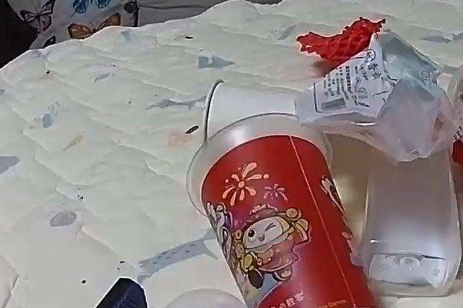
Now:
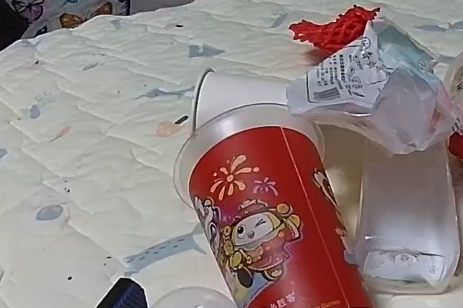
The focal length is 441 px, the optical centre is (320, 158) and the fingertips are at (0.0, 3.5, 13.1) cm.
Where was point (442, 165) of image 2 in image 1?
[445, 172]
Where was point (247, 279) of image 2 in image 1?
[258, 280]
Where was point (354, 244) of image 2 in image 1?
[359, 248]
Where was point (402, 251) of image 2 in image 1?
[406, 254]
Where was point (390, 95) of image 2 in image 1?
[394, 105]
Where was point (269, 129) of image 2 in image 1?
[279, 138]
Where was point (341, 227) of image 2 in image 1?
[348, 231]
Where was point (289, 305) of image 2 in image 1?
[298, 304]
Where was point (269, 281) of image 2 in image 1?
[279, 282]
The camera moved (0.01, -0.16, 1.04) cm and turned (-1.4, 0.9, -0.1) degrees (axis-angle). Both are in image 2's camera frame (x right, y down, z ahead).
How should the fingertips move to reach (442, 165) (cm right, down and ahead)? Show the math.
Match in image 1: (445, 172)
Lens distortion: small
With the camera's turn undone = (445, 172) rotated by (1.4, -0.9, 0.1) degrees = (437, 161)
Disparity in x = 437 - 442 = -5 px, too small to triangulate
Depth ≈ 25.5 cm
Right of the camera ≈ 7.3 cm
Down from the camera ≈ 0.4 cm
From the fingertips = (right, down, depth) - fingertips = (7.3, 0.4, 25.5) - (0.0, 3.5, 13.1) = (7.3, -3.1, 12.4) cm
Is that point where the fingertips would close? no
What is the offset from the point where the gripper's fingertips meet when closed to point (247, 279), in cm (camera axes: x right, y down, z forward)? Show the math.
Match in image 1: (258, 280)
Lens distortion: small
With the camera's turn undone = (258, 280) rotated by (1.4, -0.9, 0.1) degrees = (251, 269)
Disparity in y = 269 - 279 = -10 px
Pixels from centre = 269 - 158 = 111 px
Depth = (focal length × move down - pixels from centre × move ahead) / disparity = (441 × (-0.16) - 111 × 1.04) / (-10) = (-70.56 - 115.44) / (-10) = -186 / (-10) = 18.6 cm
Right of the camera ≈ -3.2 cm
Down from the camera ≈ 5.3 cm
From the fingertips = (right, down, depth) - fingertips = (-3.2, 5.3, 18.6) - (0.0, 3.5, 13.1) = (-3.2, 1.8, 5.5) cm
Is that point where the fingertips would close? no
